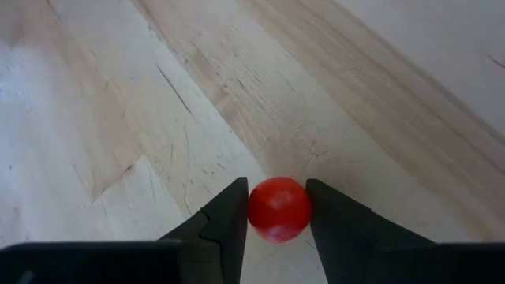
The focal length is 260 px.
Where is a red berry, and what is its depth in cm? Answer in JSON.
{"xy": [278, 208], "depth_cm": 9.0}
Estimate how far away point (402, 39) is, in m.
0.105
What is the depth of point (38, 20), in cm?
17.4
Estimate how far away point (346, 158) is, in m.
0.107
